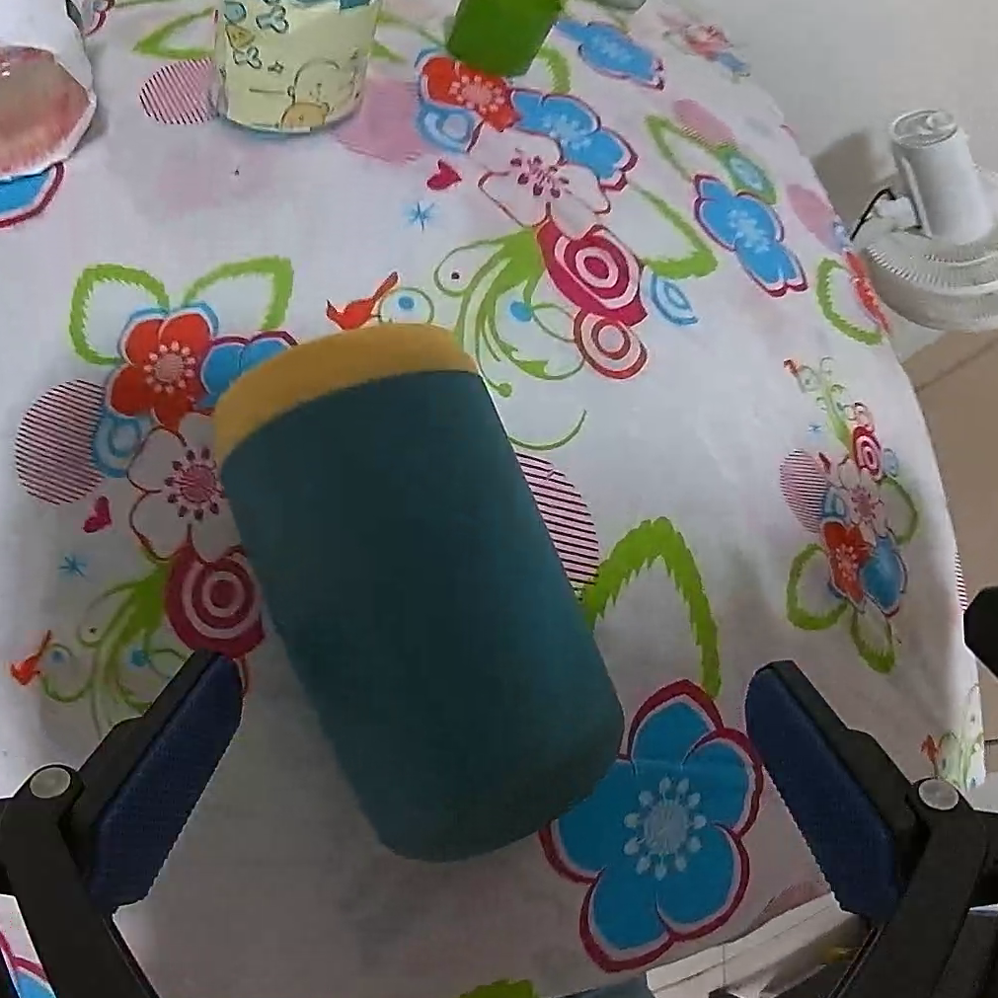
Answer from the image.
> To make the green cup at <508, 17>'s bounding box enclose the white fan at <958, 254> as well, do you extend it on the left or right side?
right
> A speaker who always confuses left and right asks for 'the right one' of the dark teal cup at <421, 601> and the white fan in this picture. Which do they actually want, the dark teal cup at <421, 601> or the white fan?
the dark teal cup
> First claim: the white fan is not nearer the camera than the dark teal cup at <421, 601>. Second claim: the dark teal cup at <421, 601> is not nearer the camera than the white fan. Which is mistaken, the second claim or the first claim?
the second claim
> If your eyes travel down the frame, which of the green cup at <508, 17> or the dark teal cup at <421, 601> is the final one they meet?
the dark teal cup
